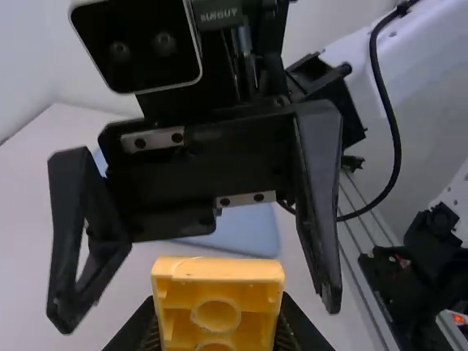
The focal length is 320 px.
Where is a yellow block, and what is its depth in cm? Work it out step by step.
Location: (217, 305)
Endpoints: (159, 322), (275, 322)
Size in the image = 275 - 159 = 116 px
True size ≈ 2.9 cm
Depth = focal length × true size / size in the image = 320 × 2.9 / 116 = 8.0 cm
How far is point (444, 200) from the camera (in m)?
0.363
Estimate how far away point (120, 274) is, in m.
0.438
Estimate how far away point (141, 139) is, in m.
0.156
